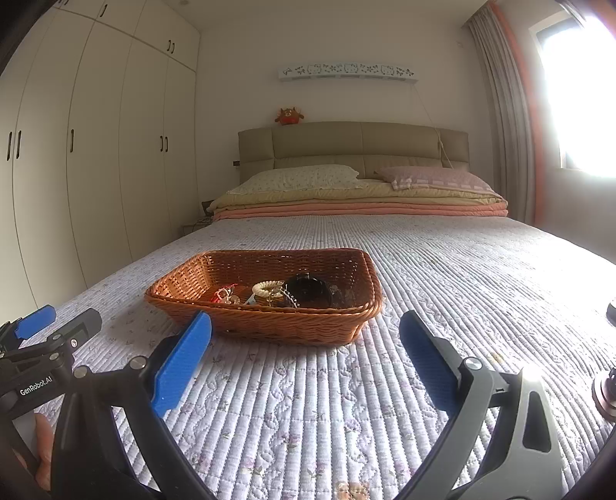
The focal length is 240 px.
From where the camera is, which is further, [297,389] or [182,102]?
[182,102]

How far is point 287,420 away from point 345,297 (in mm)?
189

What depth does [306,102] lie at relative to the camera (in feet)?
5.538

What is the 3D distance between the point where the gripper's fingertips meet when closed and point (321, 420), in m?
0.106

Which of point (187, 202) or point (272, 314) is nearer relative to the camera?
point (272, 314)

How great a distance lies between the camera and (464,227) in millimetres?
838

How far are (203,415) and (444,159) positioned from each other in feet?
6.646

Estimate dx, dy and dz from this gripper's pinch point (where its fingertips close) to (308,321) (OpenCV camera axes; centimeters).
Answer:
(0.0, 2.8, 8.1)

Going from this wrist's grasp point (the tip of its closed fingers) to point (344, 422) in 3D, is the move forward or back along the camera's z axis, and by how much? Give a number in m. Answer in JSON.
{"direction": "forward", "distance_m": 0.023}

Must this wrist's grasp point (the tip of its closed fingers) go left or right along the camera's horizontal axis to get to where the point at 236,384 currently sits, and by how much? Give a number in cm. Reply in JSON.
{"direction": "left", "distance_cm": 7.0}

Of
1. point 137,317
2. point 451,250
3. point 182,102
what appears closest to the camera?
point 137,317

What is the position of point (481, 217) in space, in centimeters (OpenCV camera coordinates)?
(97.8, -18.8, 107.1)

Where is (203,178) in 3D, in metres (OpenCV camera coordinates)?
(-0.961, -0.661, 1.970)

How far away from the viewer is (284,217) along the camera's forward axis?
1.137 m

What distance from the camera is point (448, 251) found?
1.818 feet

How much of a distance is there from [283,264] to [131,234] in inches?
53.88

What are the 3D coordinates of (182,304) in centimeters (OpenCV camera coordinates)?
(-13.8, 5.9, 23.1)

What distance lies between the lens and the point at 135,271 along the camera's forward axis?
0.497 metres

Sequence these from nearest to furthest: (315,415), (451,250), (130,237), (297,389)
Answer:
(315,415) < (297,389) < (451,250) < (130,237)

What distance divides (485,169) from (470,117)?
511 millimetres

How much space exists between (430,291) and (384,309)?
0.327 ft

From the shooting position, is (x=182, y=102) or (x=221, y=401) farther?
(x=182, y=102)

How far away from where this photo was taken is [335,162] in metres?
1.627

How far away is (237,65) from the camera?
161.2cm

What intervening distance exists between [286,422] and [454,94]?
244.8 centimetres

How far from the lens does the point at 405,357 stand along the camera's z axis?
219 mm

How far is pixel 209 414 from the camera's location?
15.7 centimetres
